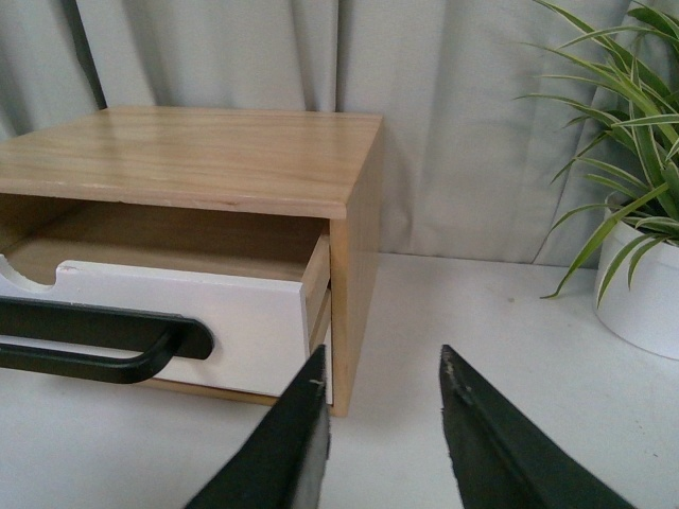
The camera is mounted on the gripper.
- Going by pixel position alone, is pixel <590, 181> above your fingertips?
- Yes.
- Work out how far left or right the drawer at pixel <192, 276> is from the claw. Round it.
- It's 9 cm to the left.
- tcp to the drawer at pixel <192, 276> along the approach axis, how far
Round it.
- Approx. 11 cm.
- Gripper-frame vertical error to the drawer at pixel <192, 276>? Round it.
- It's 5 cm down.
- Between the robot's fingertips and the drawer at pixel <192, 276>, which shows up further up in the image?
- The drawer at pixel <192, 276> is further up in the image.
